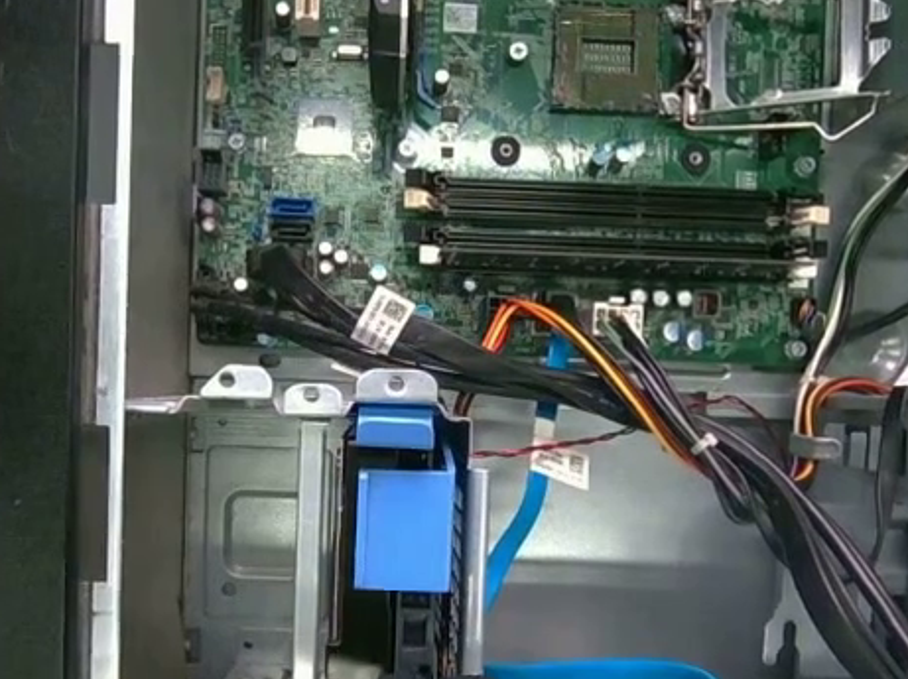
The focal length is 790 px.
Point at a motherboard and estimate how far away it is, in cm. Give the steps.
Location: (444, 115)
Edge pixels: (200, 136), (822, 150)
Apparent size = √((822 - 200)² + (150 - 136)²) = 622 px
Physical size ≈ 24.6 cm
Depth = focal length · physical size / apparent size = 790 · 24.6 / 622 = 31.2 cm
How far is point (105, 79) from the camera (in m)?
0.156
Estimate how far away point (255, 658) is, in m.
0.323
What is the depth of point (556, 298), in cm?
28.3
